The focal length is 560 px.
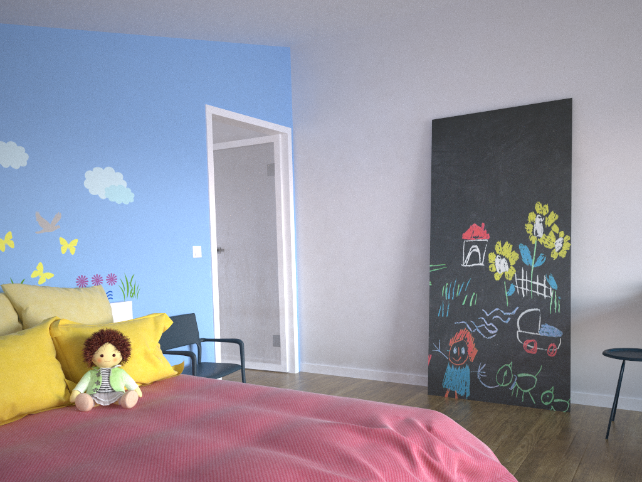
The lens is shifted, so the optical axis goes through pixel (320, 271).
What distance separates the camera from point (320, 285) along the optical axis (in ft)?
15.6

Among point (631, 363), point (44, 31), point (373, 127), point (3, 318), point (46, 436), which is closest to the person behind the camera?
point (46, 436)

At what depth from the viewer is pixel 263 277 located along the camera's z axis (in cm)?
494

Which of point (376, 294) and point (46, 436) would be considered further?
point (376, 294)

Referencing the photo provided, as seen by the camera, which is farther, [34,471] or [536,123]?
[536,123]

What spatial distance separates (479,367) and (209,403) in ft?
7.24

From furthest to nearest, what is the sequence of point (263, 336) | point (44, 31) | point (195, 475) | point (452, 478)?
point (263, 336)
point (44, 31)
point (452, 478)
point (195, 475)

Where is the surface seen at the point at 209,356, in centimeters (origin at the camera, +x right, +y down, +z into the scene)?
(-80, 61, 397)

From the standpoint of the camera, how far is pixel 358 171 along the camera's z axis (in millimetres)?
4508

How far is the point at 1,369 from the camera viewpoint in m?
2.09

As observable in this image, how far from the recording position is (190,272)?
3.82m

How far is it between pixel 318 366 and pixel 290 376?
27cm

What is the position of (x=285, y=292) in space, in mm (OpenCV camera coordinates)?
(-309, 179, 4846)

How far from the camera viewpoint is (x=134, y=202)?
343cm

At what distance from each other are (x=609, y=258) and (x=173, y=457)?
3.03 meters

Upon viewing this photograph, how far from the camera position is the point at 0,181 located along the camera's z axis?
275 cm

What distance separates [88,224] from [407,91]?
8.27 ft

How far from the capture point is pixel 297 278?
193 inches

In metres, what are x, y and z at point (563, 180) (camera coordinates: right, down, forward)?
(1.57, -0.59, 3.60)

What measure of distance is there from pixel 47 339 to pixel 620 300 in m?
3.29

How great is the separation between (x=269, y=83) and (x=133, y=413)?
3196mm

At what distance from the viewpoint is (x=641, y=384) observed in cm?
350
